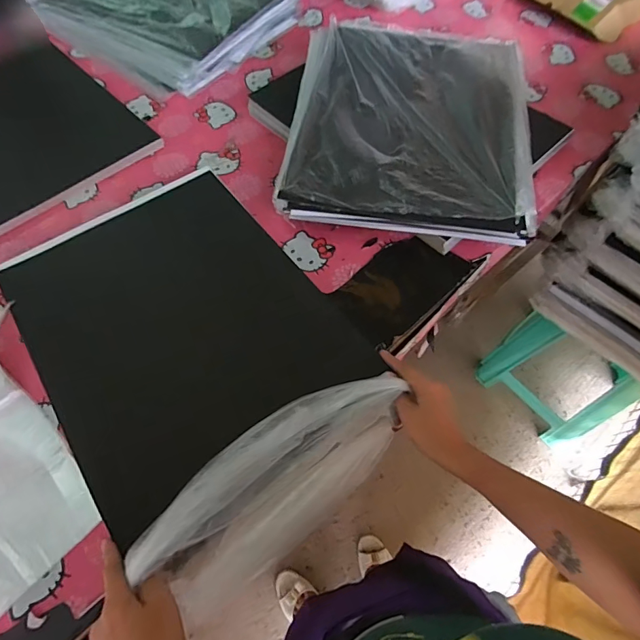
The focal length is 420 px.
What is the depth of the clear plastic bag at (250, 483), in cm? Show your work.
Opposite edges: (138, 584), (379, 375)
Real size ~ 36.1 cm
Size in the image = sqrt((379 - 138)**2 + (584 - 375)**2) = 319 px
Distance from the camera = focal length * real size / size in the image = 420 * 36.1 / 319 = 47.5 cm
